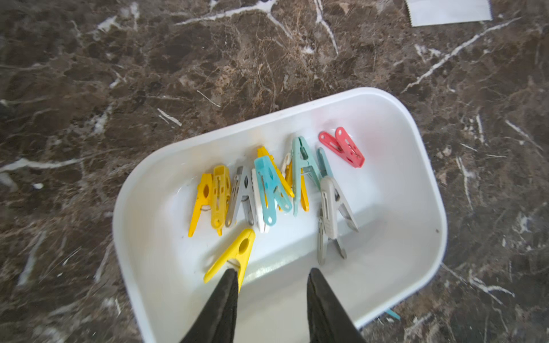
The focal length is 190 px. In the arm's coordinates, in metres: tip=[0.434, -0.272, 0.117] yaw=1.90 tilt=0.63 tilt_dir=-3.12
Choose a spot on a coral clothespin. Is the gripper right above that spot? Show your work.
Coral clothespin: pixel (342, 147)
Going straight down, the gripper lands at: (251, 240)
Gap right in the picture ≈ 0.092 m
Gap up in the picture ≈ 0.087 m
Picture right, in the arm's axes = (cos(yaw), sin(yaw)) = (cos(1.90), sin(1.90)) = (-0.323, 0.946)
Picture up, in the arm's axes = (-sin(yaw), cos(yaw)) = (-0.946, -0.323)
Move = gap right × picture right + gap up × picture up = 0.092 × (-0.323, 0.946) + 0.087 × (-0.946, -0.323) = (-0.112, 0.059) m
Target = tip + move = (0.434, -0.272) + (-0.112, 0.059) = (0.322, -0.213) m
Length of the move = √((-0.112)² + 0.059²) = 0.127 m
Lined up (within 0.02 m)? 0.127 ≥ 0.02, so no
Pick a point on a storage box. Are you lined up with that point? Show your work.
Storage box: pixel (401, 142)
Going straight down, the gripper lands at: (251, 240)
Gap right in the picture ≈ 0.135 m
Gap up in the picture ≈ 0.086 m
Picture right, in the arm's axes = (cos(yaw), sin(yaw)) = (cos(1.90), sin(1.90)) = (-0.323, 0.946)
Picture up, in the arm's axes = (-sin(yaw), cos(yaw)) = (-0.946, -0.323)
Move = gap right × picture right + gap up × picture up = 0.135 × (-0.323, 0.946) + 0.086 × (-0.946, -0.323) = (-0.125, 0.100) m
Target = tip + move = (0.434, -0.272) + (-0.125, 0.100) = (0.309, -0.172) m
Length of the move = √((-0.125)² + 0.100²) = 0.160 m
Lined up (within 0.02 m)? 0.160 ≥ 0.02, so no
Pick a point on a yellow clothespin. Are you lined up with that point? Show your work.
Yellow clothespin: pixel (234, 255)
Going straight down, the gripper lands at: (251, 240)
Gap right in the picture ≈ -0.016 m
Gap up in the picture ≈ -0.012 m
Picture right, in the arm's axes = (cos(yaw), sin(yaw)) = (cos(1.90), sin(1.90)) = (-0.323, 0.946)
Picture up, in the arm's axes = (-sin(yaw), cos(yaw)) = (-0.946, -0.323)
Move = gap right × picture right + gap up × picture up = -0.016 × (-0.323, 0.946) + (-0.012) × (-0.946, -0.323) = (0.017, -0.011) m
Target = tip + move = (0.434, -0.272) + (0.017, -0.011) = (0.451, -0.283) m
Length of the move = √(0.017² + (-0.011)²) = 0.02025 m
Lined up (within 0.02 m)? 0.02025 ≥ 0.02, so no
